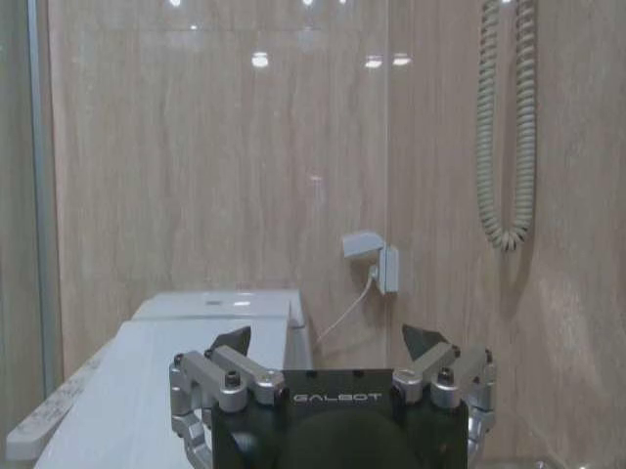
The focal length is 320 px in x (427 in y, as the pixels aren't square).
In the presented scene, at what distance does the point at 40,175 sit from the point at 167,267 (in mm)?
423

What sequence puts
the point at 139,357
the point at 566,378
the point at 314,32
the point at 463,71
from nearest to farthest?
the point at 566,378
the point at 463,71
the point at 139,357
the point at 314,32

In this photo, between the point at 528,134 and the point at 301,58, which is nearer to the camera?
the point at 528,134

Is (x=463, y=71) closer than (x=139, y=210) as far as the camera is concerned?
Yes

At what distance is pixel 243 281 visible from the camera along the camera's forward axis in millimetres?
1008

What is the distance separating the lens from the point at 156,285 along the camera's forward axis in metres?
0.998

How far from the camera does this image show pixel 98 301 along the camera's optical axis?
98.5cm

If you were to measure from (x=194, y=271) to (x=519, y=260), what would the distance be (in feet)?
2.978

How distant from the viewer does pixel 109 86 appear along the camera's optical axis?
3.183 feet

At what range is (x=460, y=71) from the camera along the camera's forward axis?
19.09 inches

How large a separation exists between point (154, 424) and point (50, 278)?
74.1cm

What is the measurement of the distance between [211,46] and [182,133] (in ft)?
0.726

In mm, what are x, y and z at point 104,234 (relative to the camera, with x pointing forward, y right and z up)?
(990, -676, 28)

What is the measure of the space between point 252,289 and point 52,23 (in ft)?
2.864

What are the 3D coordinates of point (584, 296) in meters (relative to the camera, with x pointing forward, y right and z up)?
(0.255, 0.217, -0.030)

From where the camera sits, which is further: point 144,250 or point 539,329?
point 144,250

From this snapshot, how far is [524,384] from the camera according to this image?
1.079 feet

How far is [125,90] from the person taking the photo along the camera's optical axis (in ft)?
3.189

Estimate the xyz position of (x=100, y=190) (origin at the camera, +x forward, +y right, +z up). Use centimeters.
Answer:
(98.6, -68.7, 13.4)

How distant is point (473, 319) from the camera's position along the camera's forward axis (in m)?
0.440

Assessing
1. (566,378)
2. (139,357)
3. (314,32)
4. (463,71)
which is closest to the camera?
(566,378)

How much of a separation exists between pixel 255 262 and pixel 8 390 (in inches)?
29.17

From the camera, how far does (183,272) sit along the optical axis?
1004 mm
